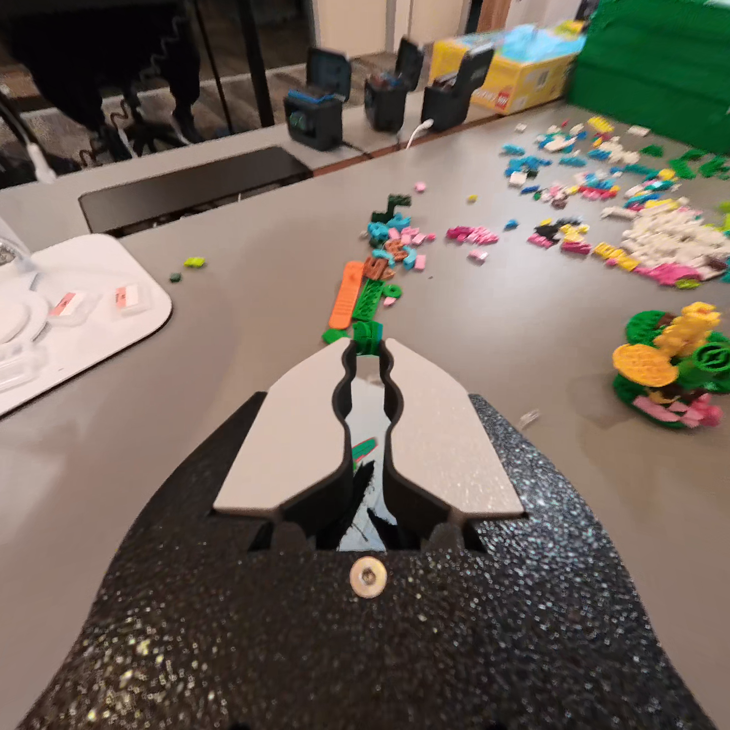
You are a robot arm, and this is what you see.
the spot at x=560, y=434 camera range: 19.5 centimetres
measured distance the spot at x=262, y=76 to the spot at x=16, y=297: 189.8 centimetres
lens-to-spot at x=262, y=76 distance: 152.4 centimetres
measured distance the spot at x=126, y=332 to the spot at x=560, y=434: 31.4 centimetres
